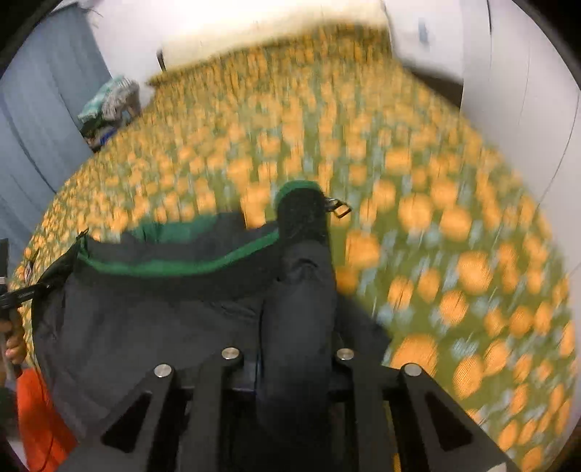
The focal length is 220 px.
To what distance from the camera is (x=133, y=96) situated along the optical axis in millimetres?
1395

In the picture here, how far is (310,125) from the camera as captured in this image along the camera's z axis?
41.6 cm

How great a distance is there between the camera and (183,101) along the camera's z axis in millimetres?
889

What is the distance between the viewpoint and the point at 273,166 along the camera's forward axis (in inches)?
14.33

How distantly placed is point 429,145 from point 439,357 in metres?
0.350

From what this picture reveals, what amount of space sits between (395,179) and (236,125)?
44.1 centimetres

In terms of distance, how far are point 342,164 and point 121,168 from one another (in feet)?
2.351

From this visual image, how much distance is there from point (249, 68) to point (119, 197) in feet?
3.224

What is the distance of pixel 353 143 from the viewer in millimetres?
354

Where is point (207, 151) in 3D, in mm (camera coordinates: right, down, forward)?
(-180, -228, 454)

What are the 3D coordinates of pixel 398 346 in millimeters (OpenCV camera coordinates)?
(104, 89, 175)

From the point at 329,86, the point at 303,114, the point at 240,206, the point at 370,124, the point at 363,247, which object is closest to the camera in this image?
the point at 363,247

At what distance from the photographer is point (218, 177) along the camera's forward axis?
38.8 centimetres

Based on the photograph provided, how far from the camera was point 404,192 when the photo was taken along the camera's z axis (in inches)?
10.67

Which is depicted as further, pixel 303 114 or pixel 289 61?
pixel 289 61

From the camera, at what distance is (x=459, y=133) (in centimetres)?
32.3

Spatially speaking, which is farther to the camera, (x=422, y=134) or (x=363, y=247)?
(x=422, y=134)
